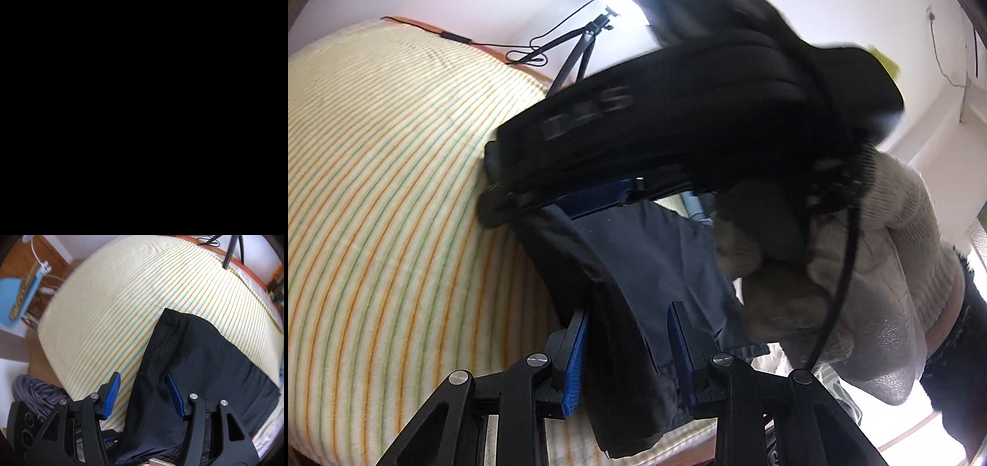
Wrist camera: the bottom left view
The picture puts the cream striped sheet at (124, 297) at a depth of 168 millimeters.
Looking at the spot at pixel (118, 298) and the spot at pixel (180, 368), the camera sits closer to the spot at pixel (180, 368).
Ranking the spot at pixel (99, 296) and the spot at pixel (180, 310) by depth, the farther comes out as the spot at pixel (99, 296).
The picture puts the spot at pixel (226, 311) at a depth of 137 millimeters.
Relative to the camera, the spot at pixel (202, 290) sits at a depth of 149 millimeters.
The spot at pixel (108, 363) lies at roughly 155 millimeters from the camera.
